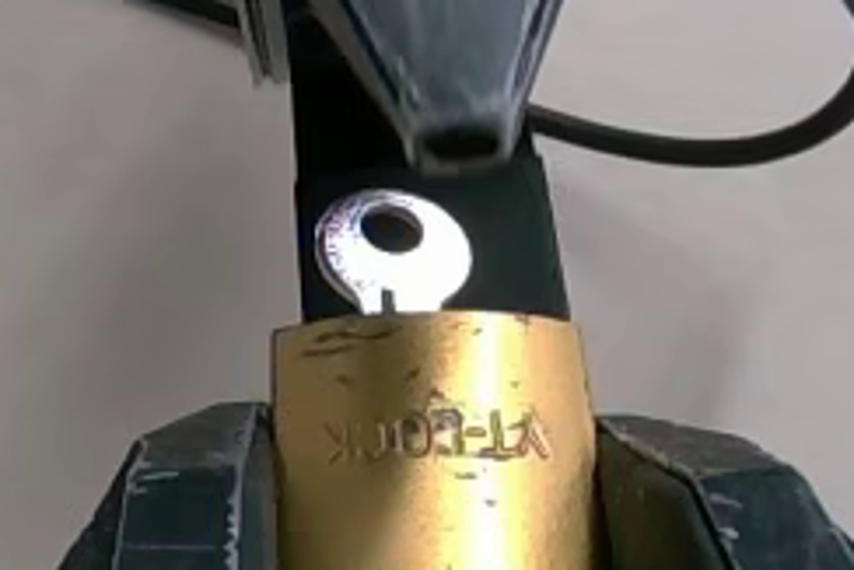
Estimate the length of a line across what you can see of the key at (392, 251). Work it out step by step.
Physical size ≈ 1.3 cm
Opposite edges: (316, 251), (470, 251)
Apparent size = 470 - 316 = 154 px
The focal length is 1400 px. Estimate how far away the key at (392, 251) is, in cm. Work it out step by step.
Distance = focal length * physical size / apparent size = 1400 * 1.3 / 154 = 11.8 cm
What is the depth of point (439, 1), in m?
0.083
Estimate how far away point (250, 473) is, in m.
0.094
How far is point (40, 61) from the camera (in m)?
0.257
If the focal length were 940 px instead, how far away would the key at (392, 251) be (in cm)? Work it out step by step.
Distance = focal length * physical size / apparent size = 940 * 1.3 / 154 = 7.9 cm
